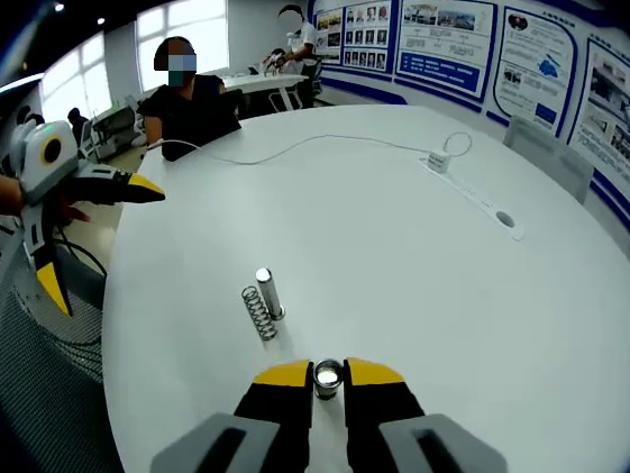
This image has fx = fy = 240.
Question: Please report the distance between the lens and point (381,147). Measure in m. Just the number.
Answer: 0.48

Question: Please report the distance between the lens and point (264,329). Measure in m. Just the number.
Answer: 0.19

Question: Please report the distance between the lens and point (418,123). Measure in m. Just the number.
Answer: 0.67

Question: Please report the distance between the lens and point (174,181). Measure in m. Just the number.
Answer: 0.40

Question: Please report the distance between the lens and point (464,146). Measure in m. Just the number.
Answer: 0.55

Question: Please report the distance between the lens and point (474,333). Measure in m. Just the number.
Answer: 0.18

